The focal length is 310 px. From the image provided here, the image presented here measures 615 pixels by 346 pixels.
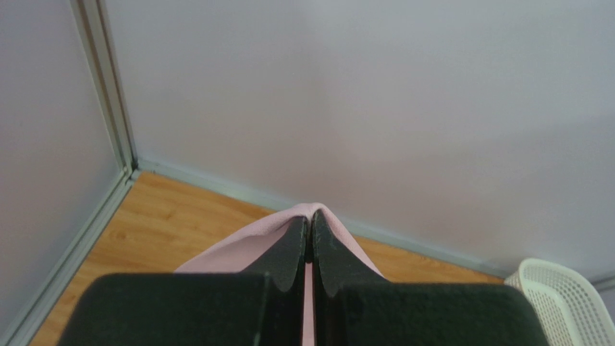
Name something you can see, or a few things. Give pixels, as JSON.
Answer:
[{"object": "pink cloth", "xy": [238, 249]}]

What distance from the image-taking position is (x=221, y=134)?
0.599 meters

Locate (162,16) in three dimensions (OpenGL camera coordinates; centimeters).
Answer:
(-20.9, 22.4, -43.2)

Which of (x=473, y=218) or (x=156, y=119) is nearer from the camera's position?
(x=156, y=119)

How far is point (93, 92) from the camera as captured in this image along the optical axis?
519 millimetres

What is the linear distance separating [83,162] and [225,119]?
259 mm

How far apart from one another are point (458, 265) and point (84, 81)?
890mm

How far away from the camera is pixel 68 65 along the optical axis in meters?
0.445

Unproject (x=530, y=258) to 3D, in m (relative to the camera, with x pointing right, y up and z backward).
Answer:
(0.542, -0.205, -0.766)

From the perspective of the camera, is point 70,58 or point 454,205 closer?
point 70,58

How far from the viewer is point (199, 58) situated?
0.477 m

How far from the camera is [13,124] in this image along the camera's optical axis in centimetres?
38.3

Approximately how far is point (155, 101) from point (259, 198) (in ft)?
0.981

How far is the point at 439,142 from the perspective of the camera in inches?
21.01

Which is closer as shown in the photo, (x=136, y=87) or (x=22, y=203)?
(x=22, y=203)

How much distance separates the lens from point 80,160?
1.757 ft

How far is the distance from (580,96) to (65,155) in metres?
0.777

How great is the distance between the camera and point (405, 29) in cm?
39.7
